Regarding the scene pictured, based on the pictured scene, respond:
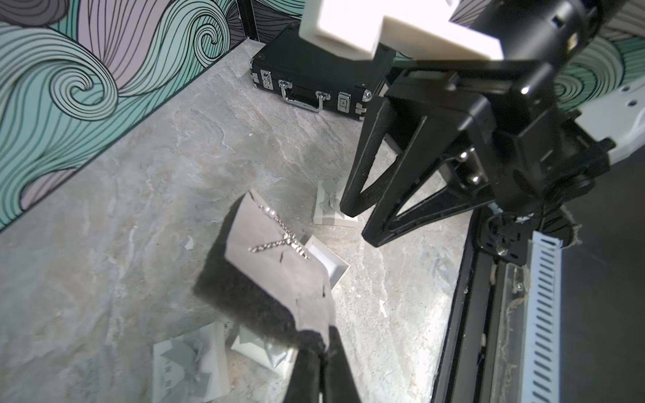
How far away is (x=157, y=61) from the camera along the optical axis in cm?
53.9

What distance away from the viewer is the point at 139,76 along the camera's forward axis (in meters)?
0.518

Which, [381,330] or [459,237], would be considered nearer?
[381,330]

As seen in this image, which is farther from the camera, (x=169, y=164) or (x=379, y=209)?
(x=169, y=164)

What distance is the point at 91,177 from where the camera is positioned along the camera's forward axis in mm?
445

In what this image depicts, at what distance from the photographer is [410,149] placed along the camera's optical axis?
0.418 feet

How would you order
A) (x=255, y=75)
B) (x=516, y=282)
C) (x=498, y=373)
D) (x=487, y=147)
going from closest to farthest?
(x=487, y=147)
(x=498, y=373)
(x=516, y=282)
(x=255, y=75)

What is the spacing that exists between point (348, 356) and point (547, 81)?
12.17 inches

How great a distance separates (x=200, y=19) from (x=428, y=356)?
0.839m

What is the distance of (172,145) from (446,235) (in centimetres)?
55.8

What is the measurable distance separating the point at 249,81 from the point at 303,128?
0.221m

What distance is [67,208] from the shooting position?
1.354ft

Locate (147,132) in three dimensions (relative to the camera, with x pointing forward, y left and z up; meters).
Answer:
(0.503, 0.379, 0.153)

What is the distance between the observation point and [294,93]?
1.695ft

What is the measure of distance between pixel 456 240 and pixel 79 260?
0.607m

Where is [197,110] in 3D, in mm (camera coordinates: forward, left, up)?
(534, 285, 210)

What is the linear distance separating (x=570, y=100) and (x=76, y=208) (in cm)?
101.0

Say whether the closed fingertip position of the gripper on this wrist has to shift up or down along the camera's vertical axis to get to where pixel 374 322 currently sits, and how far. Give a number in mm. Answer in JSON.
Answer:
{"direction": "down", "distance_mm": 99}

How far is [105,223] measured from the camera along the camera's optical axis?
0.396m

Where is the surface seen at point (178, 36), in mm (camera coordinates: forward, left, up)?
(561, 348, 394)

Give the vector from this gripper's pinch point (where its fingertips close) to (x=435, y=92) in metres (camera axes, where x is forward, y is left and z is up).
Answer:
(0.031, -0.065, 0.109)

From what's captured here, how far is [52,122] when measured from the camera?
0.421m

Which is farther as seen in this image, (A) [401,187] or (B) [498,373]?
(B) [498,373]

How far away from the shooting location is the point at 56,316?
1.065ft

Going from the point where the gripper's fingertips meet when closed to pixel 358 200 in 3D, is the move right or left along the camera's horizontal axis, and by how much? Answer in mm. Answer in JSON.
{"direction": "right", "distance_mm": 31}

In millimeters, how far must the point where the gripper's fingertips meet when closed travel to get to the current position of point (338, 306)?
241

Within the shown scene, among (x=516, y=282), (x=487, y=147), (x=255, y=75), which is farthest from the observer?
(x=255, y=75)
